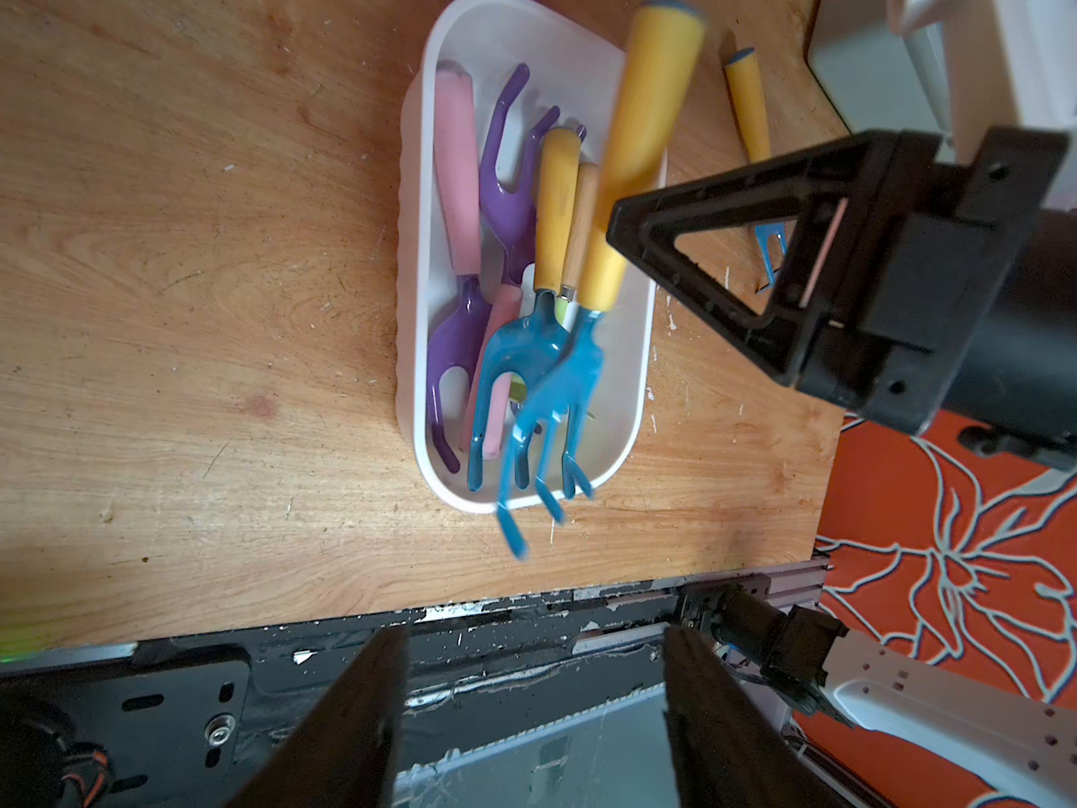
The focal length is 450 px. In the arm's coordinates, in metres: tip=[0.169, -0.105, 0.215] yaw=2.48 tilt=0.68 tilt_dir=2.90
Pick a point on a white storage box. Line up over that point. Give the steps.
White storage box: at (493, 35)
Where the gripper would land: (317, 425)
Gap right in the image ≈ 0.093 m
Gap up in the image ≈ 0.188 m
Image right, in the arm's axes = (cos(yaw), sin(yaw)) = (cos(2.48), sin(2.48)) = (-0.789, 0.614)
Image up, in the arm's axes = (-sin(yaw), cos(yaw)) = (-0.614, -0.789)
Move = gap right × image right + gap up × image up = 0.093 × (-0.789, 0.614) + 0.188 × (-0.614, -0.789) = (-0.189, -0.091) m
Target = tip + move = (0.169, -0.105) + (-0.189, -0.091) = (-0.020, -0.196) m
Distance to move = √((-0.189)² + (-0.091)²) = 0.210 m
Lined up before moving (within 0.02 m)? 0.210 ≥ 0.02, so no
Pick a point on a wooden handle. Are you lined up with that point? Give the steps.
Wooden handle: at (668, 29)
Where the gripper would land: (317, 425)
Gap right in the image ≈ 0.105 m
Gap up in the image ≈ 0.155 m
Image right, in the arm's axes = (cos(yaw), sin(yaw)) = (cos(2.48), sin(2.48)) = (-0.789, 0.614)
Image up, in the arm's axes = (-sin(yaw), cos(yaw)) = (-0.614, -0.789)
Move = gap right × image right + gap up × image up = 0.105 × (-0.789, 0.614) + 0.155 × (-0.614, -0.789) = (-0.178, -0.058) m
Target = tip + move = (0.169, -0.105) + (-0.178, -0.058) = (-0.009, -0.163) m
Distance to move = √((-0.178)² + (-0.058)²) = 0.187 m
Lined up (within 0.02 m)? 0.187 ≥ 0.02, so no
